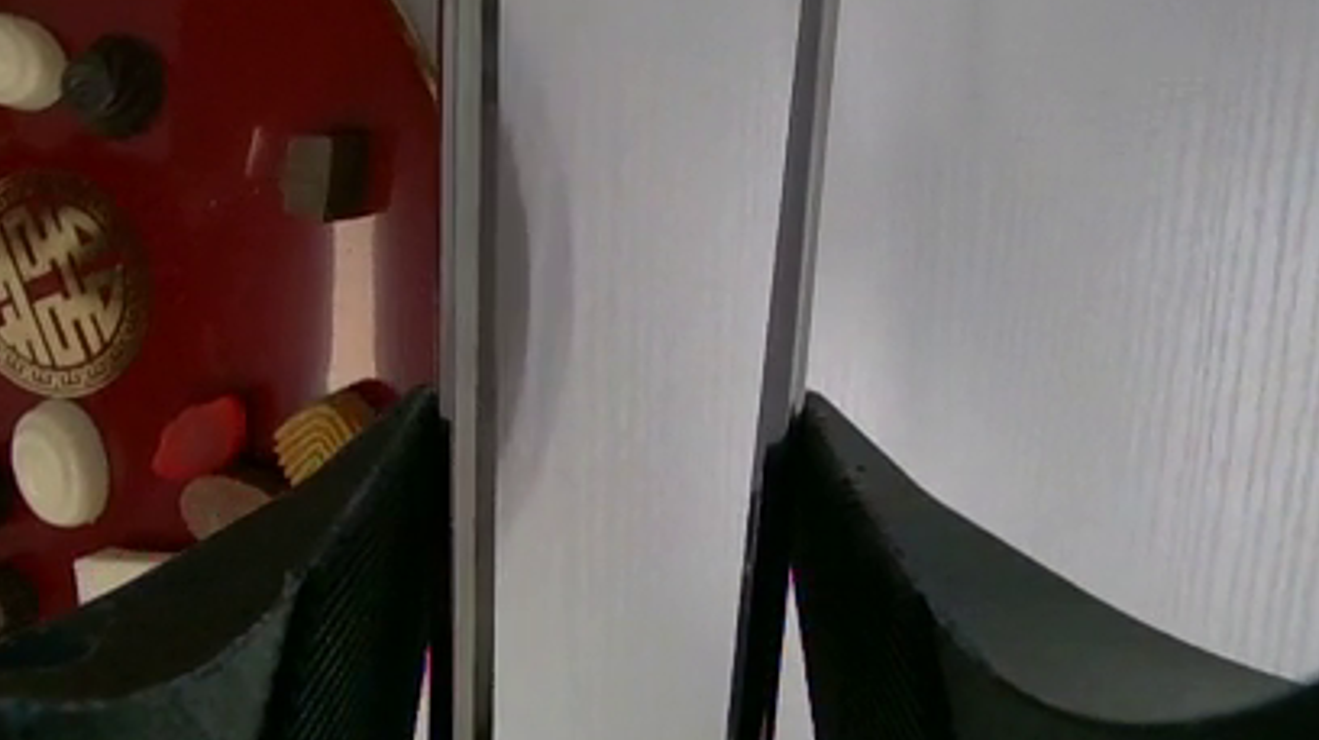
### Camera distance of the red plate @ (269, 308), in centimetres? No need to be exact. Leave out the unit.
36

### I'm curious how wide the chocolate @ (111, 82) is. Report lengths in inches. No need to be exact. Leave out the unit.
1

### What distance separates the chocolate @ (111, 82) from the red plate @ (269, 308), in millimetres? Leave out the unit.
76

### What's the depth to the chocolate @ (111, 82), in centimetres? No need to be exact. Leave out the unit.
35

